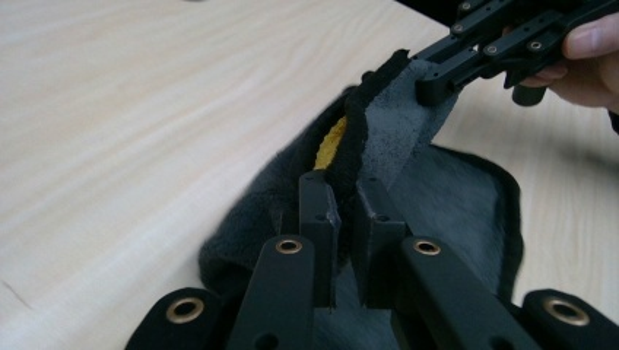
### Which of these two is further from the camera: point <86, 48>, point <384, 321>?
Point <86, 48>

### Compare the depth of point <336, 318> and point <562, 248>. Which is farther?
Point <562, 248>

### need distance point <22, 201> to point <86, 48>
About 15.4 cm

